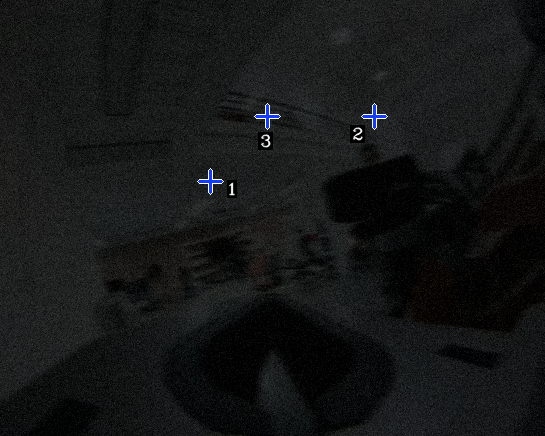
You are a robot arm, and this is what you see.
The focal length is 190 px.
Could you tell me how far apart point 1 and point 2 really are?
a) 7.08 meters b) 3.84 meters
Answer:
a
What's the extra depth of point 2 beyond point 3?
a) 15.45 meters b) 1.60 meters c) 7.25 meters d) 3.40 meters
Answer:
d
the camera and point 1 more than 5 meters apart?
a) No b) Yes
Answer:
a
